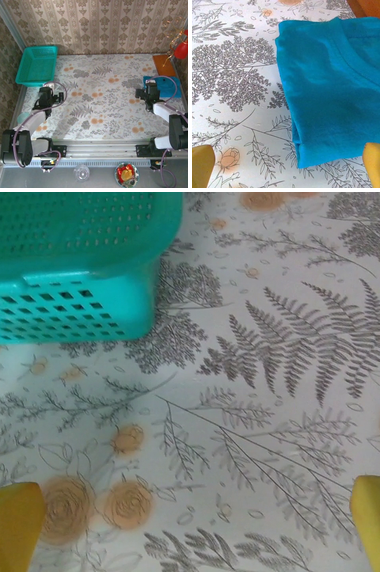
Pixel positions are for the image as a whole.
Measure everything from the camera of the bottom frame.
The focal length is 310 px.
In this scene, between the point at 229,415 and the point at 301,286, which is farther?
the point at 301,286

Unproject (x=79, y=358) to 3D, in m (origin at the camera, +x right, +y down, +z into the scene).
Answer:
(-0.082, -0.018, 0.229)

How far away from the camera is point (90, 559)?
6.66 inches

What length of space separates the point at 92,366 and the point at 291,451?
148 millimetres

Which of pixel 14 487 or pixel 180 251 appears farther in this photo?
pixel 180 251

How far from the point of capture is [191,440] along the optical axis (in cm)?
19.3

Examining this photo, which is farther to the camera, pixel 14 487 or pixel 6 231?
pixel 6 231

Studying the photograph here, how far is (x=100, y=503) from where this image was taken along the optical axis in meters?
0.182

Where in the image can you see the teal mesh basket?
(54,271)

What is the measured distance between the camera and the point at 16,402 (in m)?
0.218

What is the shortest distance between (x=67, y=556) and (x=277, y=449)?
13.5 cm

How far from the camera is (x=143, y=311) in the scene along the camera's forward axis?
18.8 centimetres

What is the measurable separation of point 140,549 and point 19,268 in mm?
153

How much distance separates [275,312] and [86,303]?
135 millimetres

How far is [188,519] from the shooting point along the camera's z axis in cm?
17.3

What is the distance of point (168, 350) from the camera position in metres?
0.223

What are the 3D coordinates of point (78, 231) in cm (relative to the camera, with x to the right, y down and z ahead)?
(-10.5, -14.1, 28.8)

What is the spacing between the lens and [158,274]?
0.253m
